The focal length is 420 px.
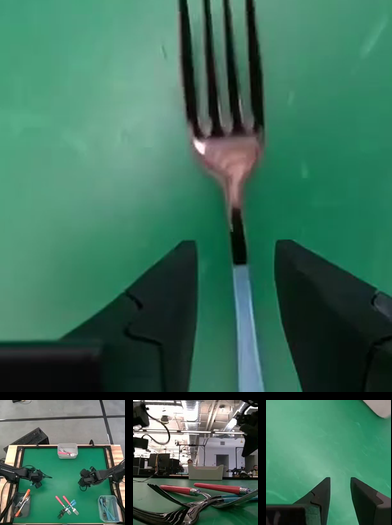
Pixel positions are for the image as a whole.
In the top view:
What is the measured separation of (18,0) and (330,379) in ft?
0.424

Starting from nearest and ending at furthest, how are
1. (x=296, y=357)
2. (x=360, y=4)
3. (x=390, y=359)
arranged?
(x=390, y=359) → (x=296, y=357) → (x=360, y=4)

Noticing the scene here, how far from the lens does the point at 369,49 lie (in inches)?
4.74

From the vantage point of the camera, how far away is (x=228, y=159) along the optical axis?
0.120m

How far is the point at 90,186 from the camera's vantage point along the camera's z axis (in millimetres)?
125

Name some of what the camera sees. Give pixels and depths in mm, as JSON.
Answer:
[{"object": "teal-handled fork", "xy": [227, 145], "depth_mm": 120}]

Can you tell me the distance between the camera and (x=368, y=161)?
0.122m

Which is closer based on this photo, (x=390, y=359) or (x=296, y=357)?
(x=390, y=359)

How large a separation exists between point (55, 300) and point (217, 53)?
0.089m

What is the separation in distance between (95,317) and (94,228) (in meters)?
0.062

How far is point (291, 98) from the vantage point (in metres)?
0.122

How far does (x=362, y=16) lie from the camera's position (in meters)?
0.120

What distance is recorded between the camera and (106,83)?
123 mm

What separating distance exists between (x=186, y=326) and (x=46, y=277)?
0.065m

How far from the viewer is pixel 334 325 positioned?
7.1 centimetres

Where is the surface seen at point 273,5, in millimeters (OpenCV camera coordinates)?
(23, -56, 120)

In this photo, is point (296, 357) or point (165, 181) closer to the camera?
point (296, 357)

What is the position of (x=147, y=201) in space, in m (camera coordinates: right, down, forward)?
(-0.014, 0.002, 0.125)
